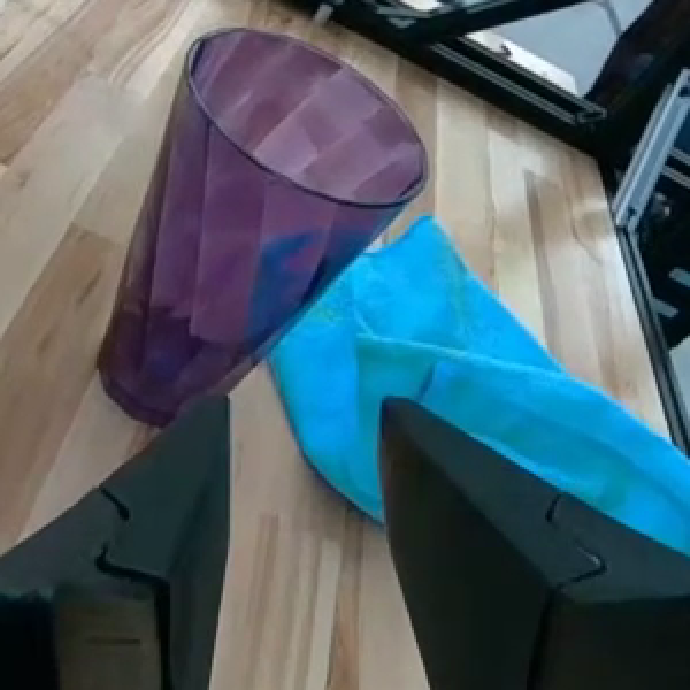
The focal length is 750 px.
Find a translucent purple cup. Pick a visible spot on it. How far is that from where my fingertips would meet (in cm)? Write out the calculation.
Where the fingertips would meet: pixel (317, 436), depth ≈ 11.0 cm
Translucent purple cup: pixel (226, 254), depth ≈ 25.1 cm
Ahead = object depth - fingertip depth = 25.1 - 11.0 = 14.1 cm
Right of the fingertips ≈ -1.8 cm
Down from the fingertips ≈ -3.6 cm
Total distance = sqrt(ahead^2 + right^2 + down^2) = sqrt(14.1^2 + (-1.8)^2 + (-3.6)^2) = 14.7 cm
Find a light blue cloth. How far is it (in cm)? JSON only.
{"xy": [410, 334], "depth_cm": 43.3}
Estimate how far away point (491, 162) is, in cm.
64.9
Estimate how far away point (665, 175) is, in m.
0.74
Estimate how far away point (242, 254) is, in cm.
24.9
